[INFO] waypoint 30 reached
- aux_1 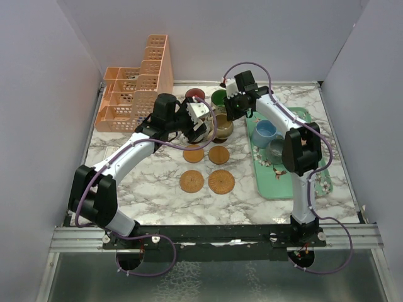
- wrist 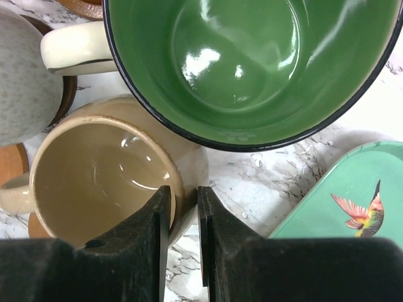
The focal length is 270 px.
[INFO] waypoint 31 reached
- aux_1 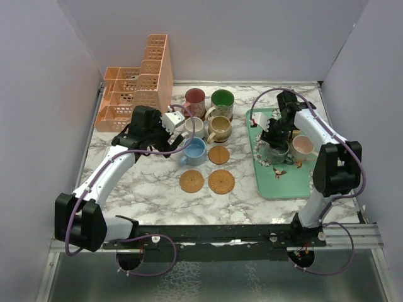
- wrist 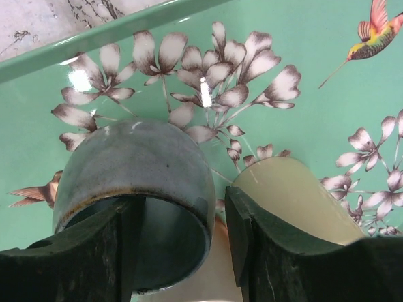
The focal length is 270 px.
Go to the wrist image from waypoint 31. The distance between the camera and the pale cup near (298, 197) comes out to 19 cm.
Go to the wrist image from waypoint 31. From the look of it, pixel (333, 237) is 15 cm from the camera.
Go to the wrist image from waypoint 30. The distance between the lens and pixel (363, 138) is 22 cm.
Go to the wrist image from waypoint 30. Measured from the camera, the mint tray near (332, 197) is 22 cm away.
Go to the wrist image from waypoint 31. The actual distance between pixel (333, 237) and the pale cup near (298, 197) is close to 4 cm.
